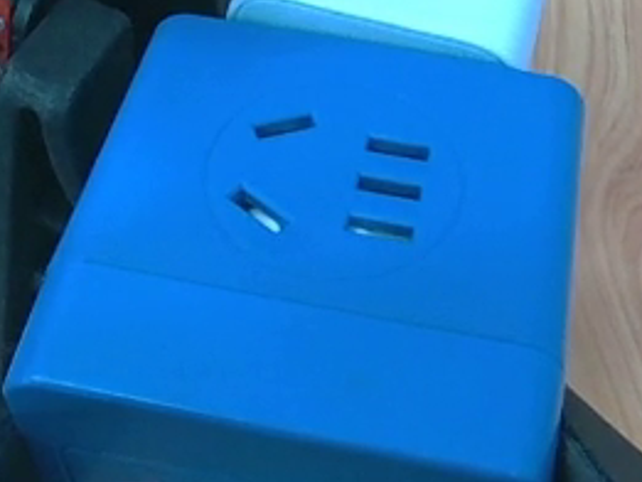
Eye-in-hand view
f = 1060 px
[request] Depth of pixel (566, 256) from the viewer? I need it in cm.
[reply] Approx. 12.1 cm
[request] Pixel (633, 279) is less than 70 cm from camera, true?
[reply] Yes
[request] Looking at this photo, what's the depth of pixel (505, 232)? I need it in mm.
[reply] Approx. 120 mm
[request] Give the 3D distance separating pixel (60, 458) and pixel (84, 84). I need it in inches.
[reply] Approx. 2.2 in
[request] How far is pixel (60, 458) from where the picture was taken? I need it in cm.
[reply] Approx. 11.9 cm
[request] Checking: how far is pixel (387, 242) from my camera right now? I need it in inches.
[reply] Approx. 4.7 in
